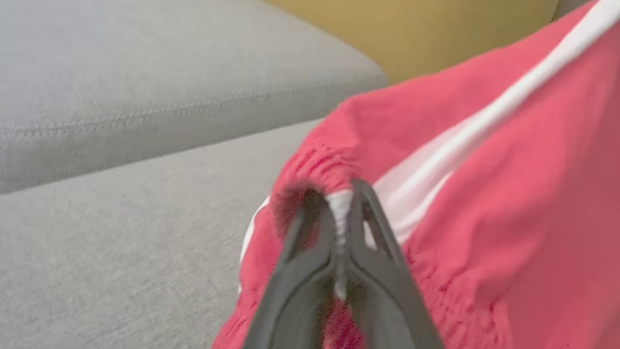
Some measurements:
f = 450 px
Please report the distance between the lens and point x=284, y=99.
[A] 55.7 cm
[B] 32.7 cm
[A] 55.7 cm
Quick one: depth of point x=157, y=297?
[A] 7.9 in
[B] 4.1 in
[A] 7.9 in
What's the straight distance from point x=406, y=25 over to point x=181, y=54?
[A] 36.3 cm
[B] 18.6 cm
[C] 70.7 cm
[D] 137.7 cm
[A] 36.3 cm
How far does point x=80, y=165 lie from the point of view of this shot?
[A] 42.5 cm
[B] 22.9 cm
[A] 42.5 cm
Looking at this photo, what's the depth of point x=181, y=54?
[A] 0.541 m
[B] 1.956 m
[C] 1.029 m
[A] 0.541 m
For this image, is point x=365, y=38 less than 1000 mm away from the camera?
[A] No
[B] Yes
[B] Yes
